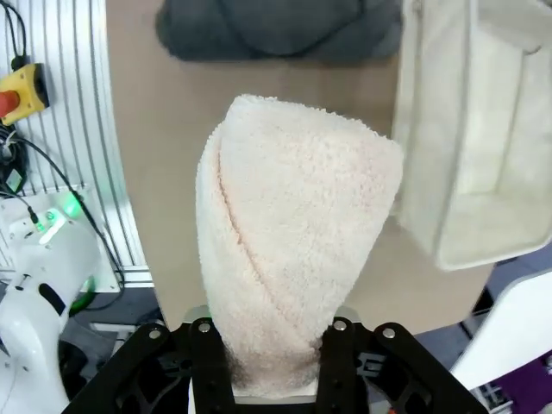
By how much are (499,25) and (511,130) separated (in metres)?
0.159

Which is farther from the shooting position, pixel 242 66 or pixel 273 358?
pixel 242 66

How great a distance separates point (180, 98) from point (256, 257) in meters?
0.258

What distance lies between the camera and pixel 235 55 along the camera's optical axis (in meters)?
0.234

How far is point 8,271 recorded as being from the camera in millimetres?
511

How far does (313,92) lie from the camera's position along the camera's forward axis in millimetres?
313

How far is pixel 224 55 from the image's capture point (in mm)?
232

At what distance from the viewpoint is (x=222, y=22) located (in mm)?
207

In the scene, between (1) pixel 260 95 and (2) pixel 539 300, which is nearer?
(1) pixel 260 95

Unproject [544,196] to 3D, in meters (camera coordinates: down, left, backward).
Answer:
(-0.023, -0.370, -0.317)

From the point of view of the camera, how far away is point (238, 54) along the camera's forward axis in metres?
0.233

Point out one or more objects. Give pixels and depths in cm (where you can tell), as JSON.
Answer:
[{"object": "grey towel", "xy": [277, 27], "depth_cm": 21.7}, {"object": "pink towel", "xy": [294, 251], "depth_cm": 9.8}, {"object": "basket", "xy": [474, 138]}]

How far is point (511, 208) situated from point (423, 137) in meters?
0.227

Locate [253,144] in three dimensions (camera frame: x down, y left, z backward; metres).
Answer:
(-0.021, 0.007, -0.096)

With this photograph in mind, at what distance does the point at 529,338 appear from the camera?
2.422 feet

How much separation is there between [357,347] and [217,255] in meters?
0.058

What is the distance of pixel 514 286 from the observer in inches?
22.74

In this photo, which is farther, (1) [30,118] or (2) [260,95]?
(1) [30,118]
